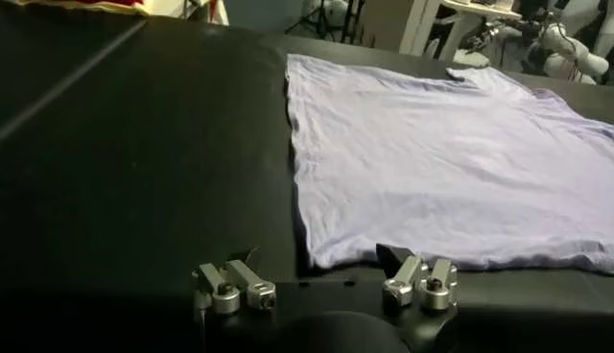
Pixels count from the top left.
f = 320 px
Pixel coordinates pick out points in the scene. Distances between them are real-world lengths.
point (315, 206) to point (196, 218) straight line - 0.103 m
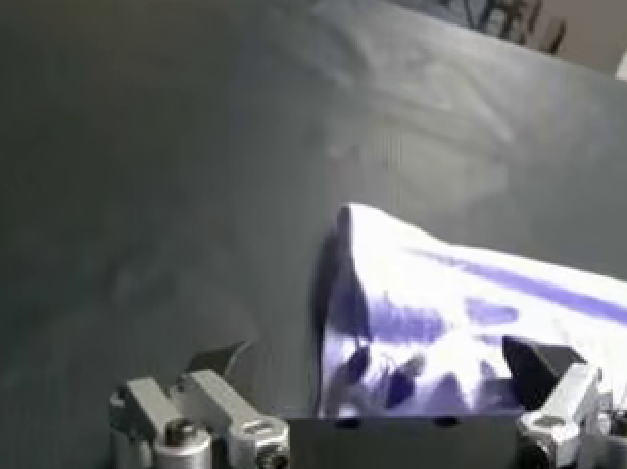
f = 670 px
point (197, 341) to point (460, 259) straight line - 0.113 m
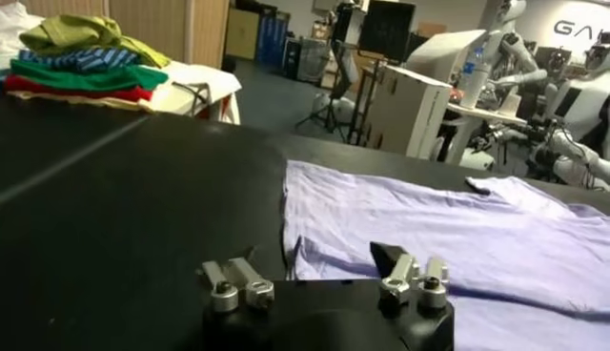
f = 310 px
point (315, 85) to point (460, 17) straight line - 3.106 m
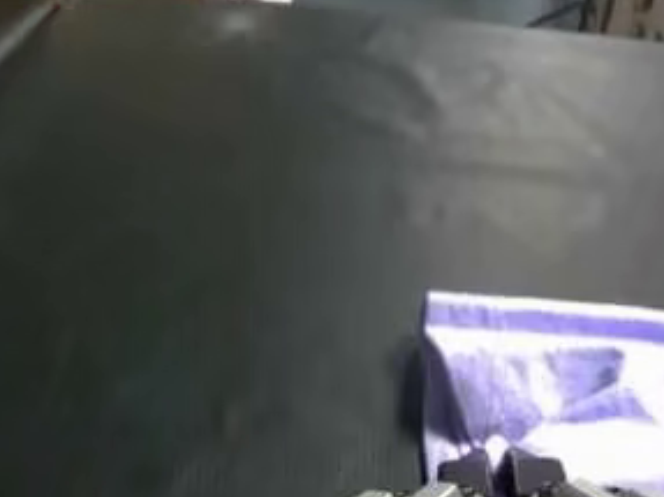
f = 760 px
point (526, 364) to point (47, 306) straight line - 0.190 m
